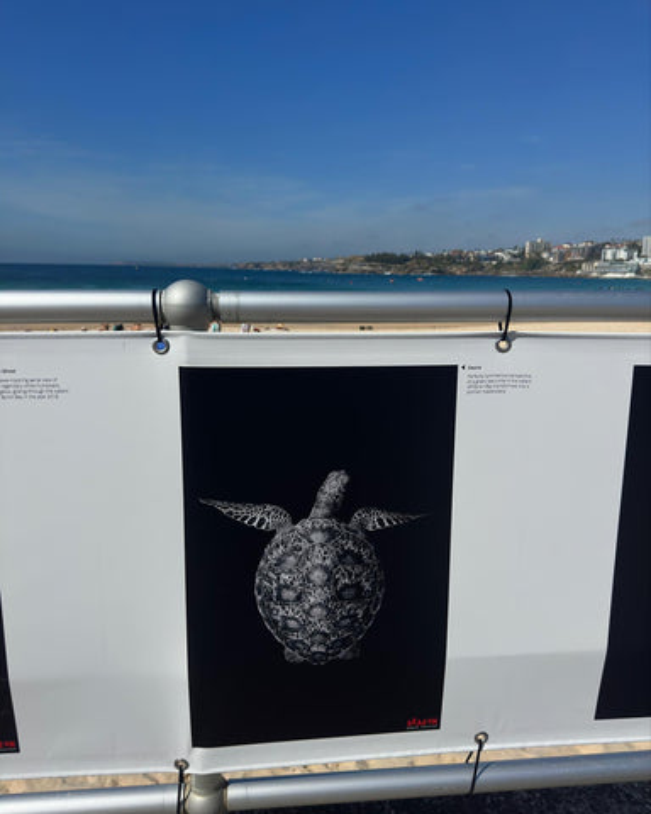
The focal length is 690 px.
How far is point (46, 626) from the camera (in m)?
1.26
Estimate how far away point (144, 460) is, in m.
1.22
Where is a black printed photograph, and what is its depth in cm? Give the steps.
Pixel: (316, 550)
Edge pixels: (306, 736), (326, 370)
Apparent size = √((326 − 306)² + (736 − 370)²) = 367 px
True size ≈ 68.0 cm
Depth = focal length × true size / apparent size = 690 × 68.0 / 367 = 127.8 cm
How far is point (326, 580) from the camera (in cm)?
130.4
